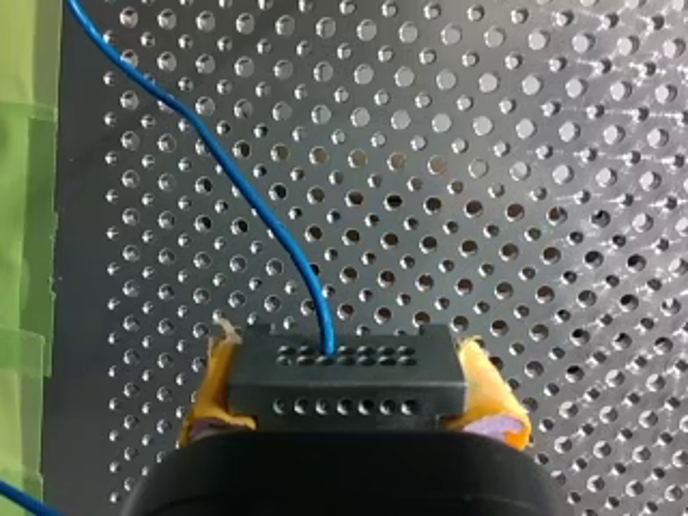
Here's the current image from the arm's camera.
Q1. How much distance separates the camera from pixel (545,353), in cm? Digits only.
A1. 33.5

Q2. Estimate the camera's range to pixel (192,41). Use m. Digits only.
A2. 0.325

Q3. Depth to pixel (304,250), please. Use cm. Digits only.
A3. 33.9

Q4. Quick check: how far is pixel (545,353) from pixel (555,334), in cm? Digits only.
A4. 1.2

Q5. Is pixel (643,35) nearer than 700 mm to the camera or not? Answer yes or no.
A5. yes

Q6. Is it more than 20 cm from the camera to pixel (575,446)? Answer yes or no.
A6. yes

